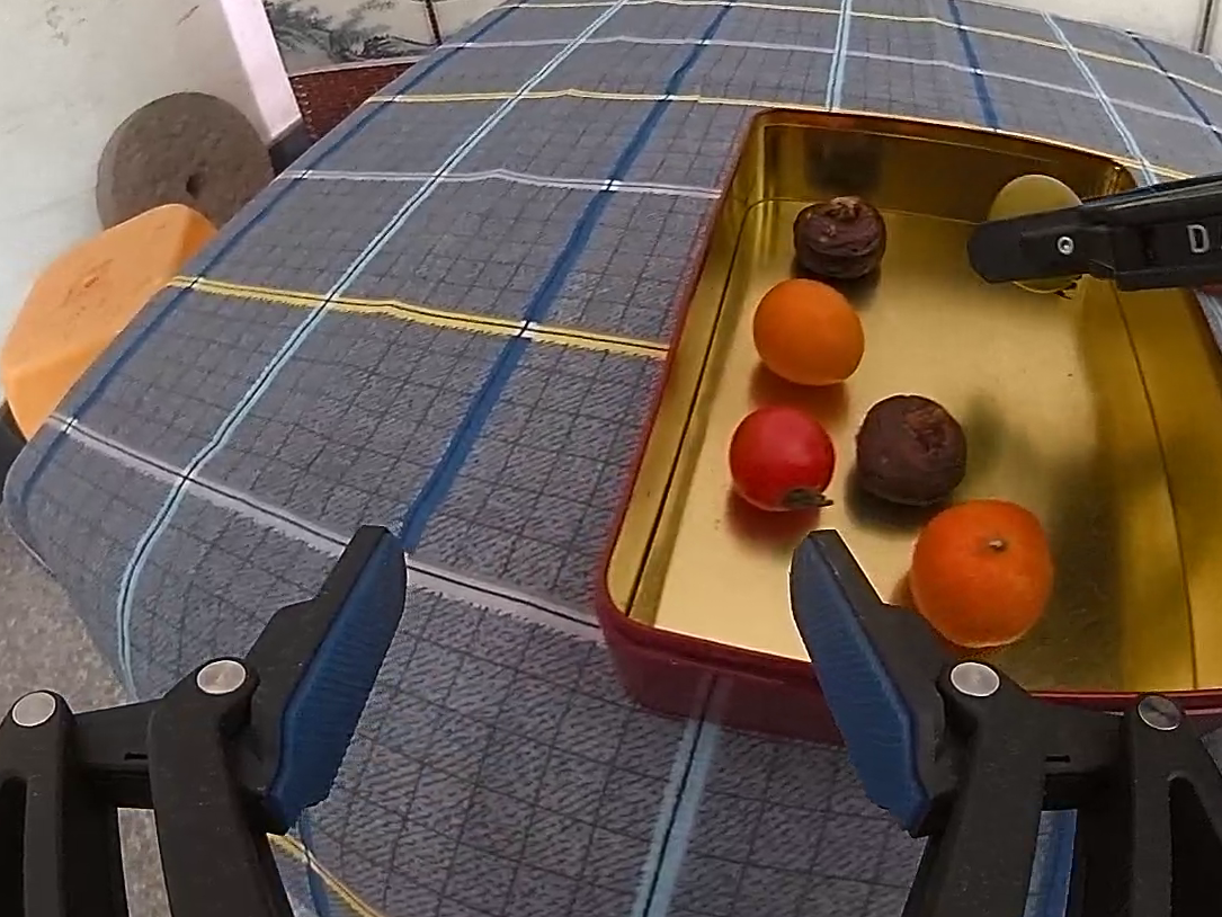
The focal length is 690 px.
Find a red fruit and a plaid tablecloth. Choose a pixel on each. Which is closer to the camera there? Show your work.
Red fruit: at (782, 459), depth ≈ 18.2 cm
Plaid tablecloth: at (422, 381), depth ≈ 26.1 cm
Comparison: 18.2 < 26.1
Answer: red fruit
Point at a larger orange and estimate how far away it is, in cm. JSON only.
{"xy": [980, 571], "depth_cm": 14.3}
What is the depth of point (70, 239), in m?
1.18
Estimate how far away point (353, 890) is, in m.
0.14
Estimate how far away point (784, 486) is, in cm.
18.2
